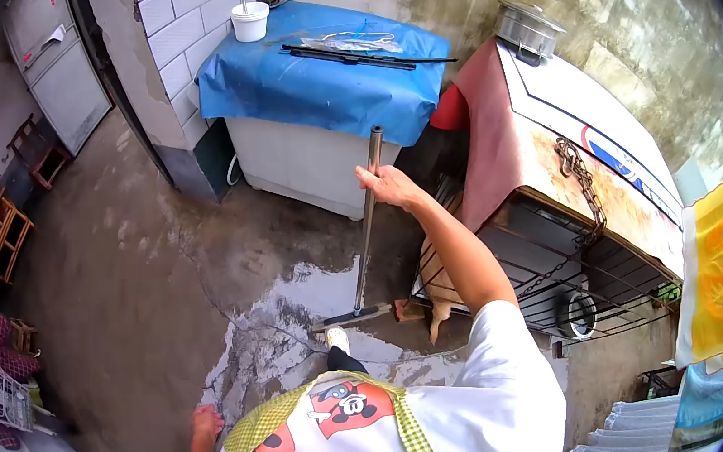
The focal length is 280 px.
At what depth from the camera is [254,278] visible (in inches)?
49.58

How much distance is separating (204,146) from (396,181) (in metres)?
1.063

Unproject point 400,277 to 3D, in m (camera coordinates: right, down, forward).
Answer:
(0.190, 0.251, 1.342)

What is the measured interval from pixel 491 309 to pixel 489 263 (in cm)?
7.5

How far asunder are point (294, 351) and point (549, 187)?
1.186 metres

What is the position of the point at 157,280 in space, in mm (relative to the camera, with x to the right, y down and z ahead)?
(-1017, 274, 1103)

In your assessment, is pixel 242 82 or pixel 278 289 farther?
pixel 278 289

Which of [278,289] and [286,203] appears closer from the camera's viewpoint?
[278,289]

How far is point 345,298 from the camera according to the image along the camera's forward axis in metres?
1.339

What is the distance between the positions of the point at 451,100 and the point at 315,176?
72.4cm

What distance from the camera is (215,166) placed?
123.8 cm

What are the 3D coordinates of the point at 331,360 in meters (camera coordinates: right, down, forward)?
(-0.115, 0.523, 0.994)

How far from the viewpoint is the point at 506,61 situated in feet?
2.292

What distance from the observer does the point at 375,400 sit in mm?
242

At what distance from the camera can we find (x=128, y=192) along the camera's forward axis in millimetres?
1277

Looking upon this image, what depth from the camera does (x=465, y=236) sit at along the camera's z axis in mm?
380

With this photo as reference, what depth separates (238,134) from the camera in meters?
1.045

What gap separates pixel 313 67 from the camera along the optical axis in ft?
2.349

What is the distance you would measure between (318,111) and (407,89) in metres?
0.266

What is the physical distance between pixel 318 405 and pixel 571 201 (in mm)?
594

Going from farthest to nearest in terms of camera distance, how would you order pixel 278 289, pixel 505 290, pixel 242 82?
pixel 278 289, pixel 242 82, pixel 505 290

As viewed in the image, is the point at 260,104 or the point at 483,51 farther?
the point at 483,51

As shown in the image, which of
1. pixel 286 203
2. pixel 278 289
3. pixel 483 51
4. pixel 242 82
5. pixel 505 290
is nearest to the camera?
pixel 505 290
